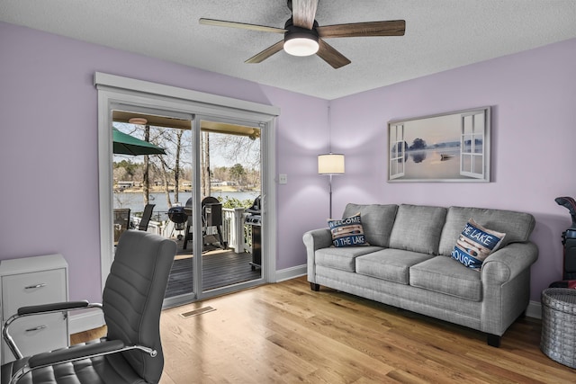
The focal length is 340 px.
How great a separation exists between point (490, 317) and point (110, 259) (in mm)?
3228

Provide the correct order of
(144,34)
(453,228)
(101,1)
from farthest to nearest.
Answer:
(453,228) → (144,34) → (101,1)

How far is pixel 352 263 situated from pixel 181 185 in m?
1.98

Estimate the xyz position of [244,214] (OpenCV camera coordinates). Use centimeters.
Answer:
(-55, 29, 434)

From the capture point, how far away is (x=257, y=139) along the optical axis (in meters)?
4.32

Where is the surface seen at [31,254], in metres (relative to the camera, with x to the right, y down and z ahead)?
(-2.07, 0.51, 2.75)

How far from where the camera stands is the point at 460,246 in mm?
3090

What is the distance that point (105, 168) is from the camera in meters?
3.10

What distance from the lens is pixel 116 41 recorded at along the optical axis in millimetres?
2998

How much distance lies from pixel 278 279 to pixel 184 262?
130 cm

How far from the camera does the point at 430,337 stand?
110 inches

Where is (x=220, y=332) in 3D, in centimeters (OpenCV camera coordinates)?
(-58, 120, 292)

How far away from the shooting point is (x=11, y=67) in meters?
2.66

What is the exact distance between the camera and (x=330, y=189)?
5098 millimetres

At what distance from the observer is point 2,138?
2625 millimetres

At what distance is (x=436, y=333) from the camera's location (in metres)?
2.88

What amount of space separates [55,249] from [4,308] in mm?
645

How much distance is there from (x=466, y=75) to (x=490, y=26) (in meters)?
0.97

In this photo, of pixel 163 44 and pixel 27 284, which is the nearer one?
pixel 27 284

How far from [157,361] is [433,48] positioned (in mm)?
3263

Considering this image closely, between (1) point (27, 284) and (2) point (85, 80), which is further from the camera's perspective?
(2) point (85, 80)

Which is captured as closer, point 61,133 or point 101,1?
point 101,1

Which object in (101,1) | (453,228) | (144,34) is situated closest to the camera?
(101,1)
